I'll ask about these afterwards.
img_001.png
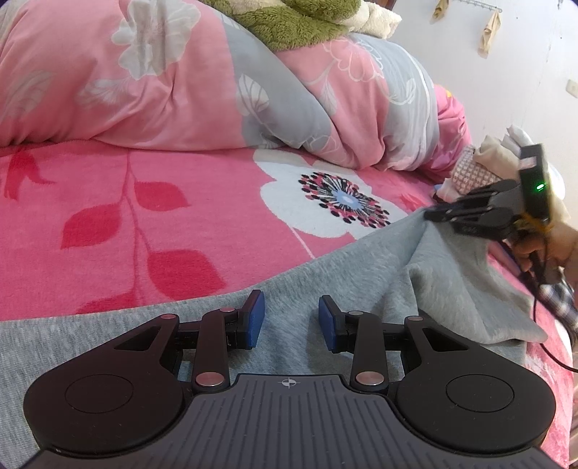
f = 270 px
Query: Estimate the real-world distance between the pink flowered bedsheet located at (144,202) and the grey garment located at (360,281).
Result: 18 centimeters.
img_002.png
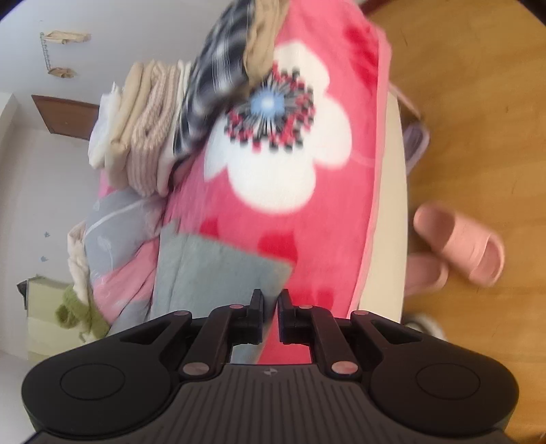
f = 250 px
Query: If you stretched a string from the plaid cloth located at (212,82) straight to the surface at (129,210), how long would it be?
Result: 57 centimeters.
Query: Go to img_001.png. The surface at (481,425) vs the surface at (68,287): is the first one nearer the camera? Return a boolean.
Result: True
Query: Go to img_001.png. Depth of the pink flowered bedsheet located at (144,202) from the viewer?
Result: 20 centimeters.
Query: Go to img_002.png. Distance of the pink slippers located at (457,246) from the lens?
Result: 39 centimeters.
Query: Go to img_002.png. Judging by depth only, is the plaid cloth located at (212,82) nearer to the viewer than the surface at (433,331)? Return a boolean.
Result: True
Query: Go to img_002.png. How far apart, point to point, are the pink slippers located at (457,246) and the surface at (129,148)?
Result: 64 centimeters.
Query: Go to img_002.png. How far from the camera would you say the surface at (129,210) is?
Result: 69 centimeters.
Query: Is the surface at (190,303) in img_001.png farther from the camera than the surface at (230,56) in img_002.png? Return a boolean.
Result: False
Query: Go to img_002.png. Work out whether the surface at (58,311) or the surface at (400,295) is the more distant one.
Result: The surface at (58,311).
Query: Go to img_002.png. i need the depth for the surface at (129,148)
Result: 41 centimeters.
